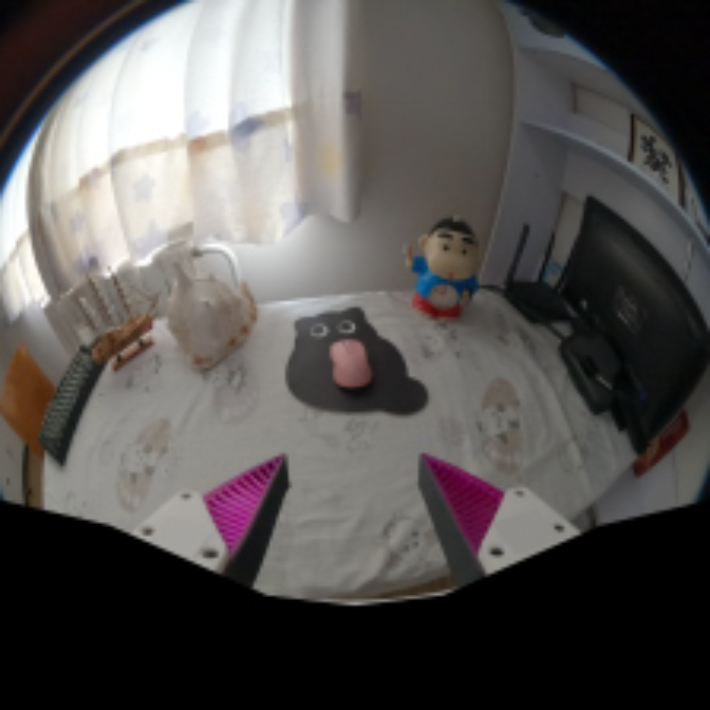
Input: Find the table. Give the pixel, then the depth in cm. Not visible? Then just say "can't see it".
Output: 191,445, 41.5cm
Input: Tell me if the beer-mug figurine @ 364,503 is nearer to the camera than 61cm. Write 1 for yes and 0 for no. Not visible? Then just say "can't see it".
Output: can't see it
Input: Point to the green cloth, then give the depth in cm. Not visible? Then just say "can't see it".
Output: can't see it
Input: Point to the cartoon boy figurine. Not visible? Then just say "can't see it".
Output: 445,274
